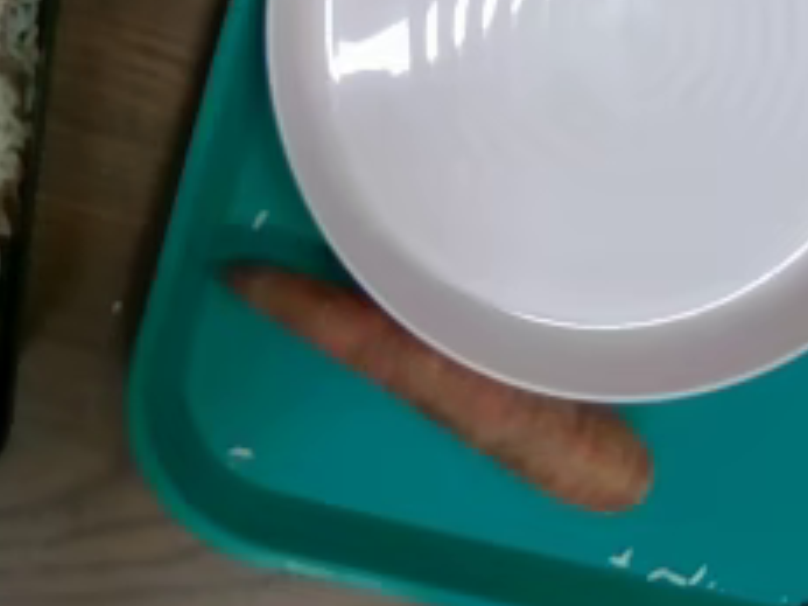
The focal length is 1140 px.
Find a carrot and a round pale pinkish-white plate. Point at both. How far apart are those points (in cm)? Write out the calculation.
Carrot: at (564, 443), depth ≈ 28.9 cm
Round pale pinkish-white plate: at (641, 5), depth ≈ 28.9 cm
Offset in the image plane ≈ 11.3 cm
Depth offset = 28.9 - 28.9 = 0.0 cm
Distance = sqrt(offset in the image plane^2 + depth offset^2) = sqrt(11.3^2 + 0.0^2) = 11.3 cm
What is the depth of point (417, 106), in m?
0.286
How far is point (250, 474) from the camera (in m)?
0.304
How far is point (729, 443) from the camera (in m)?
0.321
